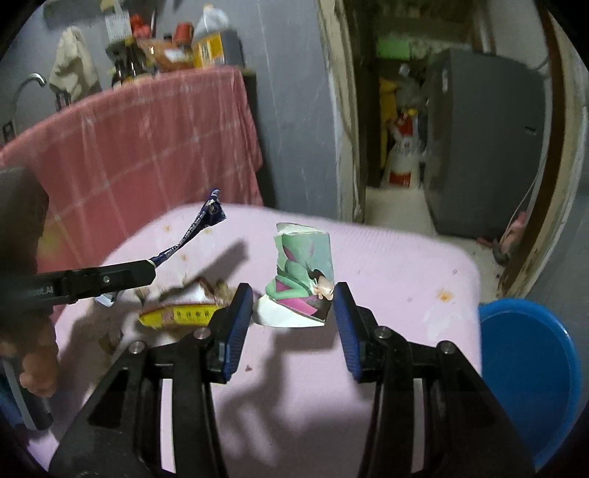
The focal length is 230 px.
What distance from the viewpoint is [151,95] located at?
0.28 metres

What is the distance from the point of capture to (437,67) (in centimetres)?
62.6

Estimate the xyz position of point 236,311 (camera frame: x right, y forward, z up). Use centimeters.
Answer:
(-2.3, 9.0, -3.3)

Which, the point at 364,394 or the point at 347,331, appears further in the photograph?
the point at 364,394

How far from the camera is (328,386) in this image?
114mm

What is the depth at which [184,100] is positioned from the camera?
344mm

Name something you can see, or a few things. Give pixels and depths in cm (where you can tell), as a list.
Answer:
- yellow packet [177,317]: 13.4 cm
- mint-green wrapper [304,272]: 12.0 cm
- blue basin [530,371]

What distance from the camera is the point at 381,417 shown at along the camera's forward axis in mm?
39

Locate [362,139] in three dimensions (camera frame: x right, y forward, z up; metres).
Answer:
(0.211, 0.597, 0.273)

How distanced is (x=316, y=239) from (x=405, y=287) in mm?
101

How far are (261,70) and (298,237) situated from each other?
1.928 feet

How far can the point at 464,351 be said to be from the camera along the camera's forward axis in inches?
4.14

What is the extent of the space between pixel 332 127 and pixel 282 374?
21.90 inches

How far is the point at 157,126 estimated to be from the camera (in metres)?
0.31

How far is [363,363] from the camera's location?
0.06 meters

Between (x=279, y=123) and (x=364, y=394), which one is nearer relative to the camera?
(x=364, y=394)

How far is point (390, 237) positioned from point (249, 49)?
1.984 feet

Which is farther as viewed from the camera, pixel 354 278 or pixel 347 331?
pixel 354 278
